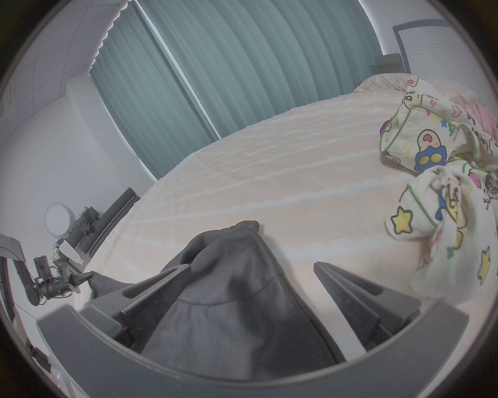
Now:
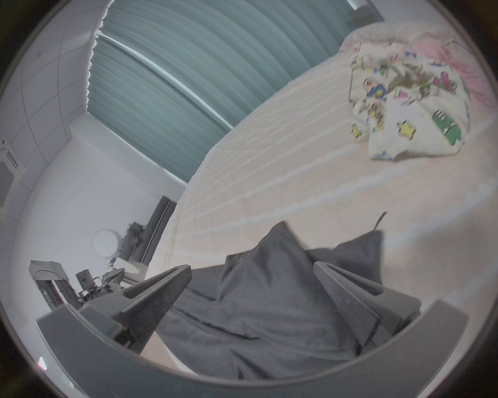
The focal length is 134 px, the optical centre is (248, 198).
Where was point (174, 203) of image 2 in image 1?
[138, 198]
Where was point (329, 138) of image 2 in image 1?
[343, 204]
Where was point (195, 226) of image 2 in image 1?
[130, 252]
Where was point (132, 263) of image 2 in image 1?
[78, 251]
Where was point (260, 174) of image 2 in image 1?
[217, 222]
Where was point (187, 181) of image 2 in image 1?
[158, 178]
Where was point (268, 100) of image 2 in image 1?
[264, 121]
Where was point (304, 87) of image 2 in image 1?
[309, 117]
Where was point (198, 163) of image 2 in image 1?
[175, 165]
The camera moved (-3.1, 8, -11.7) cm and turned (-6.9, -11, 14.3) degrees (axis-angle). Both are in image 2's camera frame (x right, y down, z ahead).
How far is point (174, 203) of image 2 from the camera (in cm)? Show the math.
In image 1: (138, 198)
Lens distortion: too large to triangulate
Depth by eye ≈ 223.7 cm
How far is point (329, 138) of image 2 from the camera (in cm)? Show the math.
In image 1: (343, 204)
Lens distortion: too large to triangulate
Depth by eye ≈ 22.3 cm
